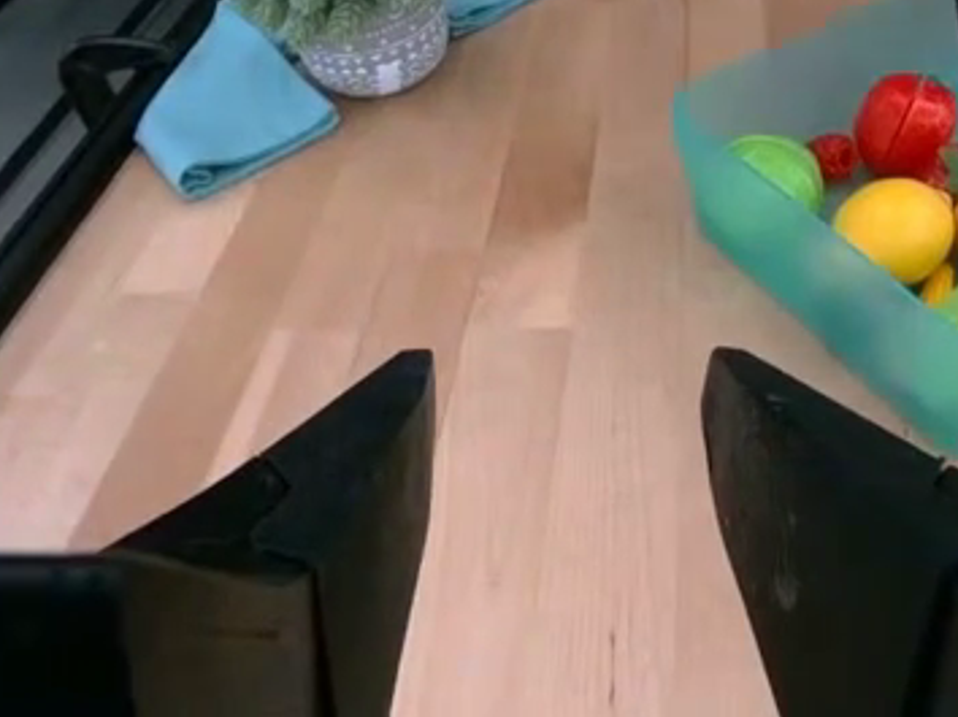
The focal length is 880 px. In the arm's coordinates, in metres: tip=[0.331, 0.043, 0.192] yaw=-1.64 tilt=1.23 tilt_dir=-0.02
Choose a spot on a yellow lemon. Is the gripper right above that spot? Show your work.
Yellow lemon: at (897, 215)
Where the gripper would land: below the image
Gap right in the image ≈ 0.129 m
Gap up in the image ≈ 0.196 m
Image right, in the arm's axes = (cos(yaw), sin(yaw)) = (cos(-1.64), sin(-1.64)) = (-0.069, -0.998)
Image up, in the arm's axes = (-sin(yaw), cos(yaw)) = (0.998, -0.069)
Move = gap right × image right + gap up × image up = 0.129 × (-0.069, -0.998) + 0.196 × (0.998, -0.069) = (0.187, -0.142) m
Goal = tip + move = (0.331, 0.043) + (0.187, -0.142) = (0.518, -0.099) m
Length of the move = √(0.187² + (-0.142)²) = 0.235 m
Lined up (within 0.02 m)? 0.235 ≥ 0.02, so no
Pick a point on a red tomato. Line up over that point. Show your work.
Red tomato: at (902, 128)
Where the gripper would land: below the image
Gap right in the image ≈ 0.154 m
Gap up in the image ≈ 0.260 m
Image right, in the arm's axes = (cos(yaw), sin(yaw)) = (cos(-1.64), sin(-1.64)) = (-0.069, -0.998)
Image up, in the arm's axes = (-sin(yaw), cos(yaw)) = (0.998, -0.069)
Move = gap right × image right + gap up × image up = 0.154 × (-0.069, -0.998) + 0.260 × (0.998, -0.069) = (0.249, -0.172) m
Goal = tip + move = (0.331, 0.043) + (0.249, -0.172) = (0.580, -0.129) m
Length of the move = √(0.249² + (-0.172)²) = 0.303 m
Lined up to begin with (within 0.02 m)? 0.303 ≥ 0.02, so no
